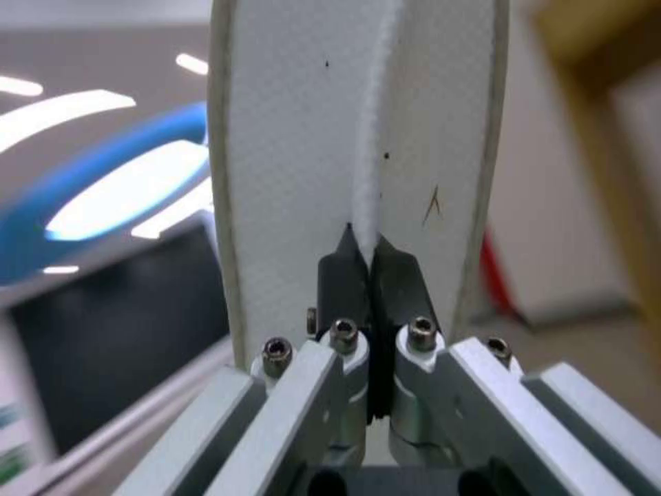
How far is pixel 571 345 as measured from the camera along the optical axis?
118.0cm

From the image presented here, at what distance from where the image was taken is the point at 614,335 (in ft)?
3.61

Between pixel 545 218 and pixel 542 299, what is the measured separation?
9.65 inches

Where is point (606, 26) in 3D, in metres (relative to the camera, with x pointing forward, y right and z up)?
(0.548, 0.461, 0.273)

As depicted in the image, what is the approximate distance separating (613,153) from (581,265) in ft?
2.43

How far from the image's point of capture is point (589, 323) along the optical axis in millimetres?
1189

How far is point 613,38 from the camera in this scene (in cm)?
56.5

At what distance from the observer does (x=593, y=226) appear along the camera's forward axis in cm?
111.8

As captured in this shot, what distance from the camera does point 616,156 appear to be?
0.57m

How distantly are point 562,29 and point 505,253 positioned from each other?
0.89m

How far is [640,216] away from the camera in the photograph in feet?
1.89

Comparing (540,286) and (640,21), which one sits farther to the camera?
(540,286)

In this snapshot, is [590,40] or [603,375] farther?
[603,375]

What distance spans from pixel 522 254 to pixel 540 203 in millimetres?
168

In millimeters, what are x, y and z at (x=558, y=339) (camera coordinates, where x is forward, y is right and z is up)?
(1260, 875, -273)

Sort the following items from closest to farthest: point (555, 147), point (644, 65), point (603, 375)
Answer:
point (644, 65), point (603, 375), point (555, 147)

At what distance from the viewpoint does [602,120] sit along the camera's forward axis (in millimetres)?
576

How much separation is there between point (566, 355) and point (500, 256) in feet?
1.21

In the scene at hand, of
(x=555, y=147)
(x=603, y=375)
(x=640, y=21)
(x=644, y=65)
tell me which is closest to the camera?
(x=640, y=21)

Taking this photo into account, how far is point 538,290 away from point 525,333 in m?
0.20

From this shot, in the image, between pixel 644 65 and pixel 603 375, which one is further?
pixel 603 375

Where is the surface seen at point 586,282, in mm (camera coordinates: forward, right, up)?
(1169, 913, -100)

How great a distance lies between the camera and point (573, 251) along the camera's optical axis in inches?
46.42
